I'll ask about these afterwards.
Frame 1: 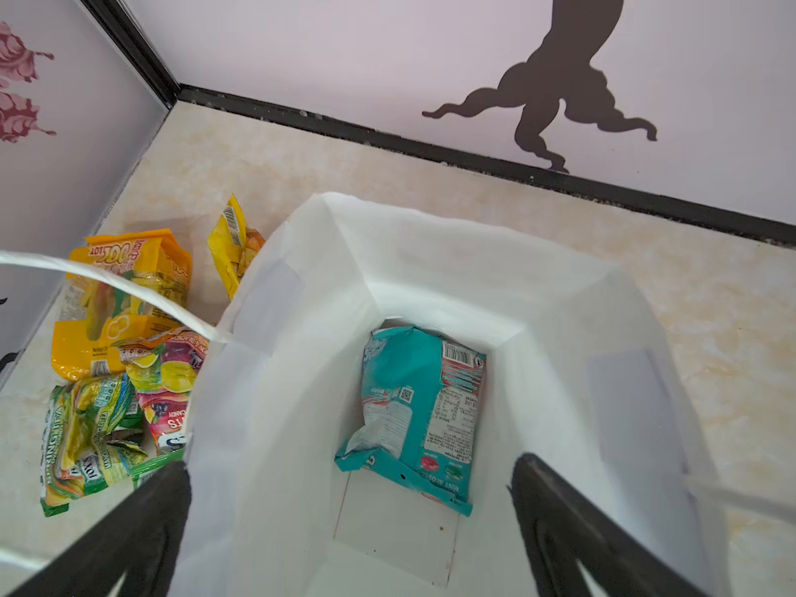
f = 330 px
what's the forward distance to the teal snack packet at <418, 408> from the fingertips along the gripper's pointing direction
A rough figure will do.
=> I'd say 7 in.
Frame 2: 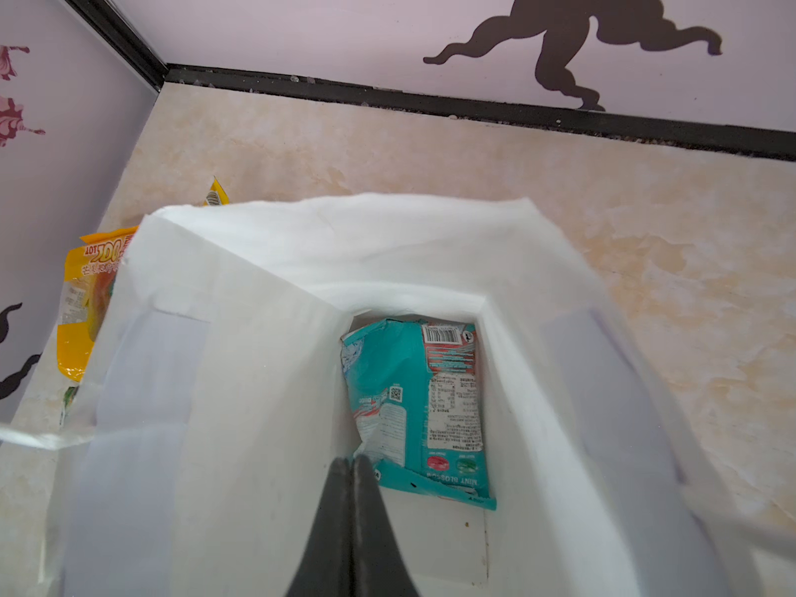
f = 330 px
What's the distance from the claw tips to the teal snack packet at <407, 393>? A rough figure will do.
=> 8 in.
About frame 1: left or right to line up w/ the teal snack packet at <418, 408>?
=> It's right for the teal snack packet at <418, 408>.
